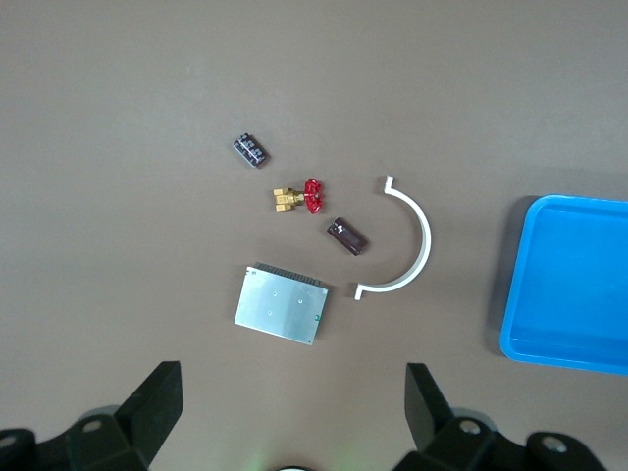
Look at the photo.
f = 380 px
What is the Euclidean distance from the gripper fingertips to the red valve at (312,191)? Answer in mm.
414
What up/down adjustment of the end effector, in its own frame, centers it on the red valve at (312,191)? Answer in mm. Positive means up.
97
